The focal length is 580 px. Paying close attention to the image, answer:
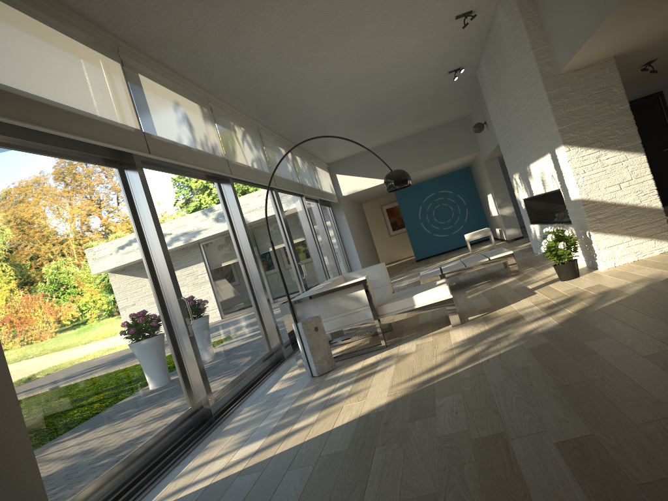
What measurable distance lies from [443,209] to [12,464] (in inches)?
601

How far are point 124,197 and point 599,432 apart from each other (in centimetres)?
357

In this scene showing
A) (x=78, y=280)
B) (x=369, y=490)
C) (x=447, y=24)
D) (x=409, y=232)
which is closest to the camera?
(x=369, y=490)

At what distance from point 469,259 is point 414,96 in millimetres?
3207

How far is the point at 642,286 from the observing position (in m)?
4.42

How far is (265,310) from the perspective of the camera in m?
6.25

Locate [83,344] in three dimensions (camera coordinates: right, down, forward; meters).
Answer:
(-1.46, 0.59, 3.38)

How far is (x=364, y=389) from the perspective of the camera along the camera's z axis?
393 cm

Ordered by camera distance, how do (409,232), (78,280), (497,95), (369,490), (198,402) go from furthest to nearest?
1. (409,232)
2. (497,95)
3. (198,402)
4. (78,280)
5. (369,490)

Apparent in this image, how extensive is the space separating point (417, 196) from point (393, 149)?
359 cm

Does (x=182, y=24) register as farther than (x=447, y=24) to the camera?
No

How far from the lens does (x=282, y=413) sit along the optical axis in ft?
13.0

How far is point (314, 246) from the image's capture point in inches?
385

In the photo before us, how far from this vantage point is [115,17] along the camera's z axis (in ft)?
13.8

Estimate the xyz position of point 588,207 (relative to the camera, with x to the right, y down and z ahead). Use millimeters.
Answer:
(2488, -351, 5650)

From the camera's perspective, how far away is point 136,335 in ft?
13.0

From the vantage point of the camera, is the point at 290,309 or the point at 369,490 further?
the point at 290,309

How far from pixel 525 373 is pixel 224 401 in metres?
2.51

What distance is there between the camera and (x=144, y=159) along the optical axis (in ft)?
15.1

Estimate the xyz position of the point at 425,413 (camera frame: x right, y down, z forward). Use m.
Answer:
(0.48, 0.89, 3.02)

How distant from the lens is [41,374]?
2981 mm

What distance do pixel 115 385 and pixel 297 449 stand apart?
126 centimetres

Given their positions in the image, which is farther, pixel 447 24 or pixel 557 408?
pixel 447 24
